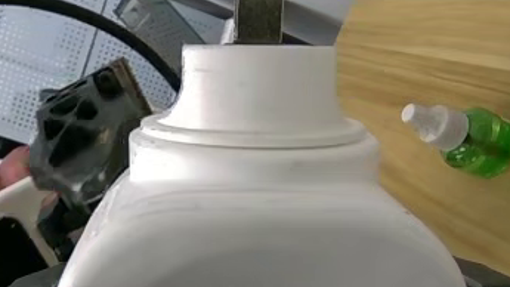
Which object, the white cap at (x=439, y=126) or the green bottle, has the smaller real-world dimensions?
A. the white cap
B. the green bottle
A
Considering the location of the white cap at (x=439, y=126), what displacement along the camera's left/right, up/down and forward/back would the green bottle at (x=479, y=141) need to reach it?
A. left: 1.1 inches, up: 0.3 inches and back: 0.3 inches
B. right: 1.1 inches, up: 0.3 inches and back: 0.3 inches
A
